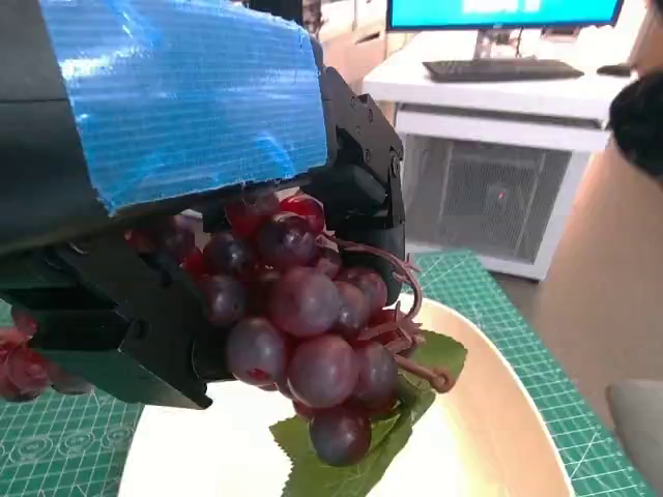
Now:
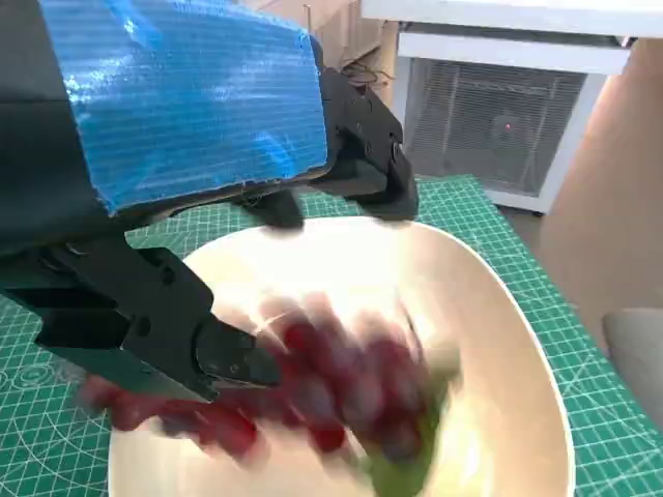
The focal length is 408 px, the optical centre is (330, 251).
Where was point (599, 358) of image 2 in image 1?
[604, 437]
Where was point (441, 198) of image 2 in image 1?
[441, 270]
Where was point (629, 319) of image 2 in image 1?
[633, 391]
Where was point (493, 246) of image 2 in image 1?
[493, 319]
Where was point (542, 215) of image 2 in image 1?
[538, 282]
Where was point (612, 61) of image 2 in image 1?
[594, 141]
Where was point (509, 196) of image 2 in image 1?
[505, 263]
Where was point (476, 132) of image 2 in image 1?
[470, 201]
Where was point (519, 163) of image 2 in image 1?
[513, 231]
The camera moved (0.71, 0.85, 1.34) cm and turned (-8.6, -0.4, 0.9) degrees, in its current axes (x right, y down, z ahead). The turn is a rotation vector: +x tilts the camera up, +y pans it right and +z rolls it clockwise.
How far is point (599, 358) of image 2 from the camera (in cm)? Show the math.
Match in image 1: (604, 437)
Lens distortion: small
Without the rotation = (604, 437) rotated by (8.6, 0.4, -0.9) degrees = (596, 364)
Disparity in y = 364 - 358 = 6 px, too small to triangulate
Depth ~ 28.4 cm
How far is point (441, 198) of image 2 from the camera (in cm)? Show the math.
Match in image 1: (441, 270)
Lens distortion: small
Without the rotation = (441, 270) rotated by (8.6, 0.4, -0.9) degrees = (444, 207)
Disparity in y = 207 - 198 = 9 px, too small to triangulate
Depth ~ 43.3 cm
